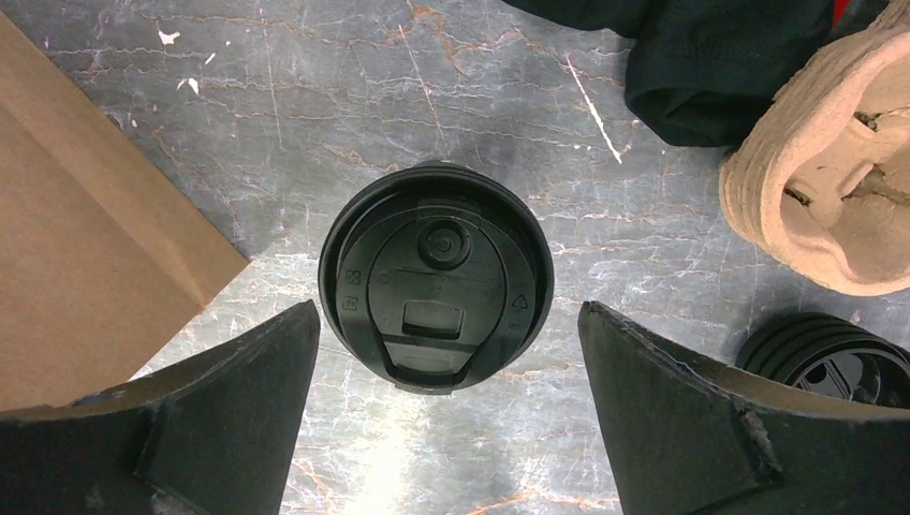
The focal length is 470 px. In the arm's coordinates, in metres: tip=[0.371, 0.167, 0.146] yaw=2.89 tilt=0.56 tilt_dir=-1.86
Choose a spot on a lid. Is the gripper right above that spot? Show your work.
Lid: at (437, 263)
Going straight down, the gripper lands at: (447, 293)
Offset right in the picture ≈ -0.004 m
Offset up in the picture ≈ 0.011 m
Picture right, in the arm's axes = (cos(yaw), sin(yaw)) = (cos(2.89), sin(2.89)) = (-0.969, 0.249)
Picture up, in the arm's axes = (-sin(yaw), cos(yaw)) = (-0.249, -0.969)
Move = offset right × picture right + offset up × picture up = -0.004 × (-0.969, 0.249) + 0.011 × (-0.249, -0.969) = (0.001, -0.012) m
Goal = tip + move = (0.371, 0.167) + (0.001, -0.012) = (0.372, 0.155) m
Distance to move = √(0.001² + (-0.012)²) = 0.012 m
Lined up (within 0.02 m)? 0.012 < 0.02, so yes
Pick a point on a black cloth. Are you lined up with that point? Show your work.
Black cloth: at (721, 50)
Going straight down, the gripper lands at: (447, 293)
Offset right in the picture ≈ 0.124 m
Offset up in the picture ≈ 0.085 m
Picture right, in the arm's axes = (cos(yaw), sin(yaw)) = (cos(2.89), sin(2.89)) = (-0.969, 0.249)
Picture up, in the arm's axes = (-sin(yaw), cos(yaw)) = (-0.249, -0.969)
Move = offset right × picture right + offset up × picture up = 0.124 × (-0.969, 0.249) + 0.085 × (-0.249, -0.969) = (-0.141, -0.051) m
Goal = tip + move = (0.371, 0.167) + (-0.141, -0.051) = (0.230, 0.116) m
Distance to move = √((-0.141)² + (-0.051)²) = 0.150 m
Lined up (within 0.02 m)? 0.150 ≥ 0.02, so no
